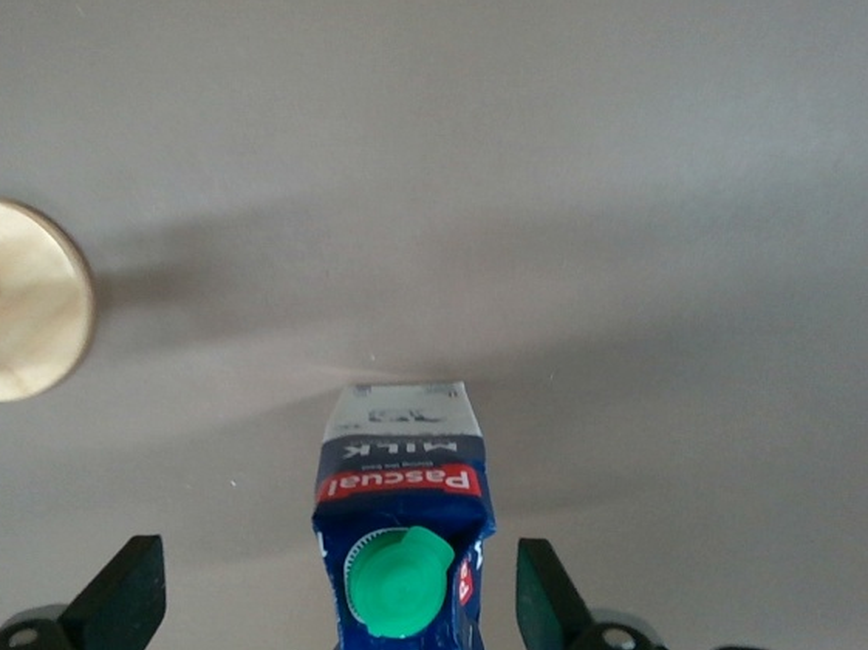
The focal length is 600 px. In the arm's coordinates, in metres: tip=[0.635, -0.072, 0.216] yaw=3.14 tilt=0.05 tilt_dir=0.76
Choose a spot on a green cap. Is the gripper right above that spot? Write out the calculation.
Green cap: at (398, 573)
Going straight down, the gripper lands at: (345, 545)
Error right in the picture ~ 0.016 m
Error up in the picture ~ -0.006 m
Picture right, in the arm's axes = (cos(yaw), sin(yaw)) = (cos(3.14), sin(3.14)) = (-1.000, 0.002)
Picture up, in the arm's axes = (-sin(yaw), cos(yaw)) = (-0.002, -1.000)
Move = error right * picture right + error up * picture up = 0.016 * (-1.000, 0.002) + (-0.006) * (-0.002, -1.000) = (-0.016, 0.006) m
New position = tip + move = (0.635, -0.072) + (-0.016, 0.006) = (0.619, -0.066) m
Length of the move = sqrt((-0.016)**2 + 0.006**2) = 0.017 m
Lined up (within 0.02 m)? 0.017 < 0.02, so yes
